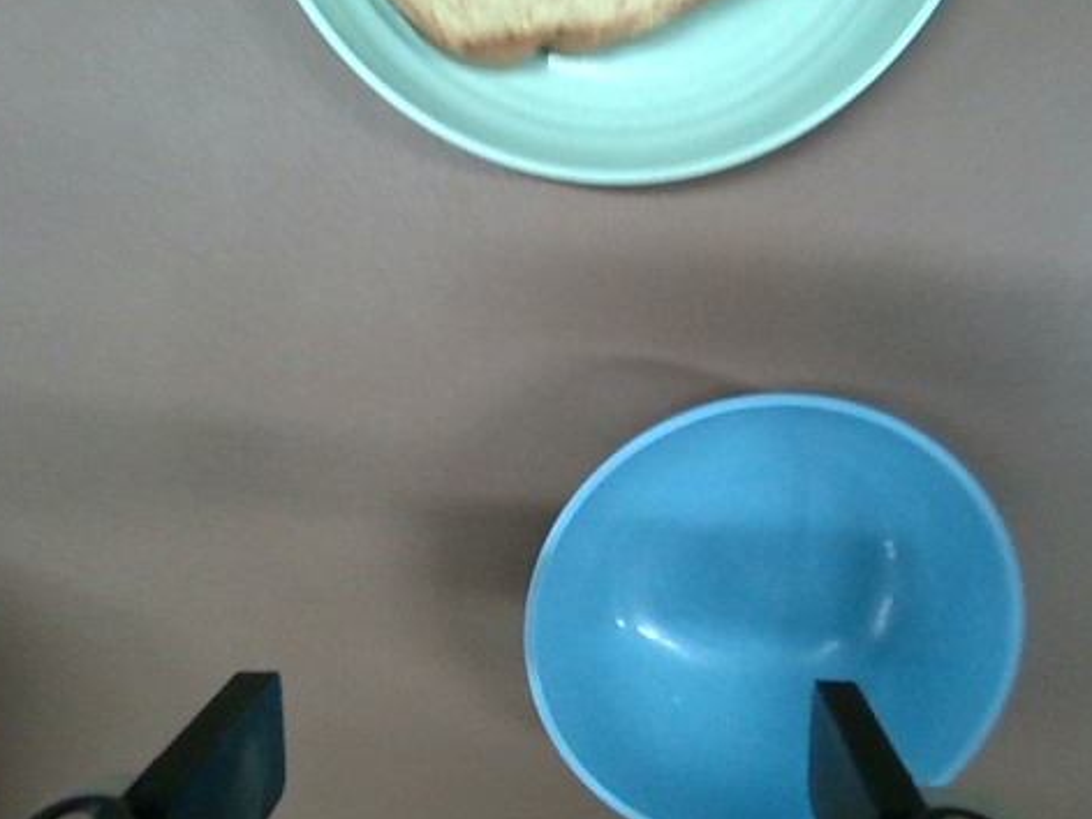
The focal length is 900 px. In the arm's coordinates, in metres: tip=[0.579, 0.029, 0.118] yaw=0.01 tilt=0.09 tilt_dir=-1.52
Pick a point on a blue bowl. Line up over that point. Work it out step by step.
Blue bowl: at (773, 542)
Spot straight below the gripper: (565, 561)
Gap right in the picture ≈ 0.064 m
Gap up in the picture ≈ -0.010 m, ignoring height (the point only appears above the landing spot because of the viewpoint)
Picture right, in the arm's axes = (cos(yaw), sin(yaw)) = (cos(0.01), sin(0.01)) = (1.000, 0.010)
Picture up, in the arm's axes = (-sin(yaw), cos(yaw)) = (-0.010, 1.000)
Move = gap right × picture right + gap up × picture up = 0.064 × (1.000, 0.010) + (-0.010) × (-0.010, 1.000) = (0.064, -0.009) m
New position = tip + move = (0.579, 0.029) + (0.064, -0.009) = (0.643, 0.020) m
Distance to move = √(0.064² + (-0.009)²) = 0.065 m
Already lined up (within 0.02 m)? 0.065 ≥ 0.02, so no
